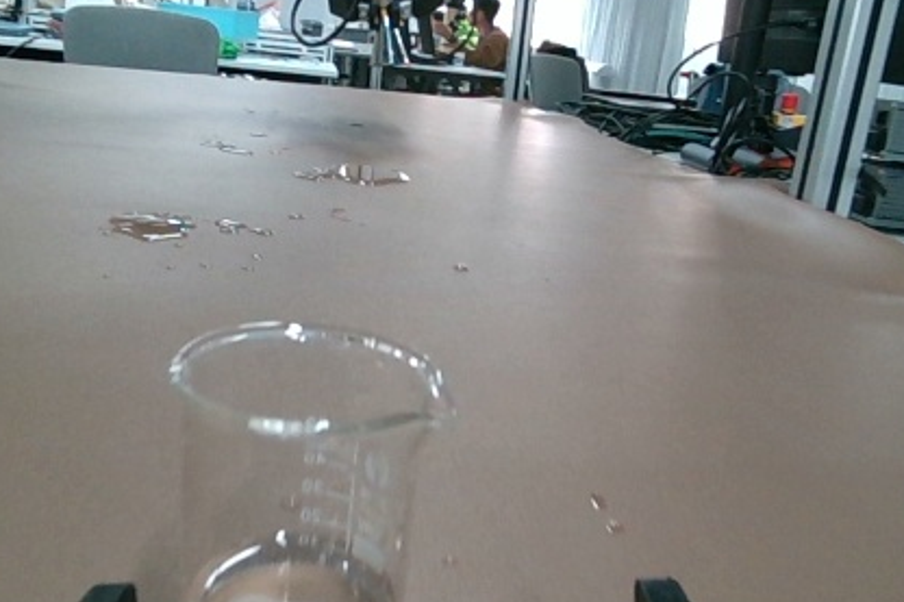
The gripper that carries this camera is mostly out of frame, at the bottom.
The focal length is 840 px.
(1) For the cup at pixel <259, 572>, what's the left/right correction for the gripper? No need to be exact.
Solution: Maybe 3 cm to the left.
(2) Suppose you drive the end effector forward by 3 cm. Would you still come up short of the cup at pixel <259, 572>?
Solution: no
